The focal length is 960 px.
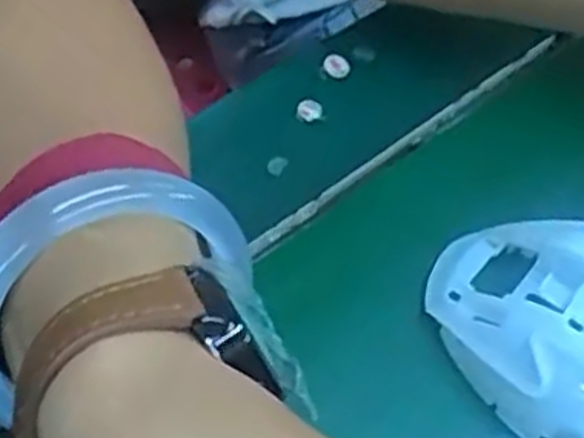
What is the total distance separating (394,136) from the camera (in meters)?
0.331

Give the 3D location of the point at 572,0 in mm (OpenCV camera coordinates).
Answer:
(89, -69, 307)

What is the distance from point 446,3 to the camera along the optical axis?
13.21 inches

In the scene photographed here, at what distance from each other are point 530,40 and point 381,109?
0.065 m

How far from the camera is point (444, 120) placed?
342mm

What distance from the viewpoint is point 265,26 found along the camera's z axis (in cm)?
57.0

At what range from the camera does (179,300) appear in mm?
172

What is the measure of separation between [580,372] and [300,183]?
0.361ft

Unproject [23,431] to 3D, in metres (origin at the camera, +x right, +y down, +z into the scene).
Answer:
(-0.048, 0.038, 0.173)

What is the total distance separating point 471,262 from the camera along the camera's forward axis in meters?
0.293

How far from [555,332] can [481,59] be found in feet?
0.424

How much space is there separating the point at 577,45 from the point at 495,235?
0.102 meters

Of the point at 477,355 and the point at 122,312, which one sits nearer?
the point at 122,312

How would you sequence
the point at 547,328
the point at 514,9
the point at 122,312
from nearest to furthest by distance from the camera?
the point at 122,312
the point at 547,328
the point at 514,9

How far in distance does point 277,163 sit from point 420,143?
0.054m

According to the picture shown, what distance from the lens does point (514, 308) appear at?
0.269 m

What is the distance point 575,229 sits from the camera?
0.283 meters

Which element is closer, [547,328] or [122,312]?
[122,312]

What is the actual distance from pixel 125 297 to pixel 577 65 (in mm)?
245

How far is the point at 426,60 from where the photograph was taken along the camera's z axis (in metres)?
0.354

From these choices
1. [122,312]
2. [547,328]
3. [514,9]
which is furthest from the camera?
[514,9]

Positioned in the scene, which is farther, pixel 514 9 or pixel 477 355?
pixel 514 9

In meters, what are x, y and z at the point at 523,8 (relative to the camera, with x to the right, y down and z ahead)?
(0.076, -0.069, 0.320)
